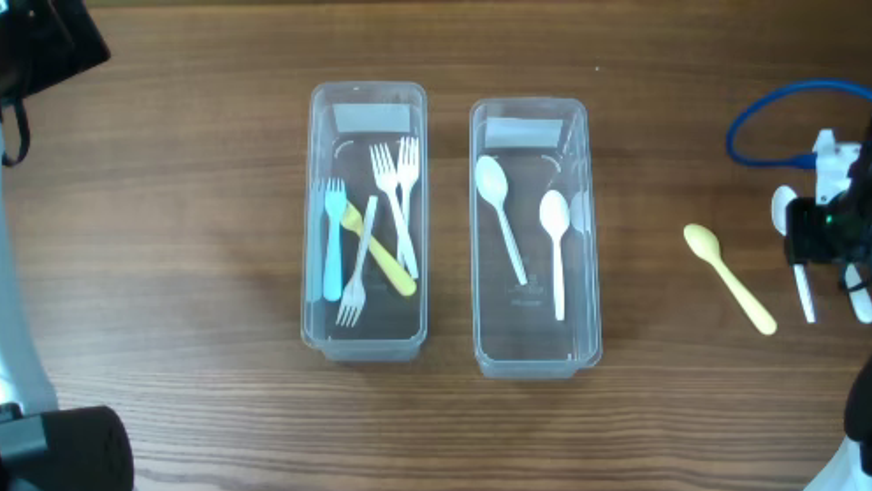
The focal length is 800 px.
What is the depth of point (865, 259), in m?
0.83
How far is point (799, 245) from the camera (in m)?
0.84
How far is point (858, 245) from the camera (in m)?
0.79
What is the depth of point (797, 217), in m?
0.84
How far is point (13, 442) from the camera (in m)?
0.41
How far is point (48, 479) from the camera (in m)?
0.44
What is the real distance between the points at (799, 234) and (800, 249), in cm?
1.5
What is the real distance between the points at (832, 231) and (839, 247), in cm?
2.4
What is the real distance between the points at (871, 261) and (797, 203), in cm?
10.1
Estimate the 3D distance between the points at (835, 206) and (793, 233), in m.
0.06
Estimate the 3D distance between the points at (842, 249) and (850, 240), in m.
0.03
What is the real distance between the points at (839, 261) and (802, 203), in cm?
7.1
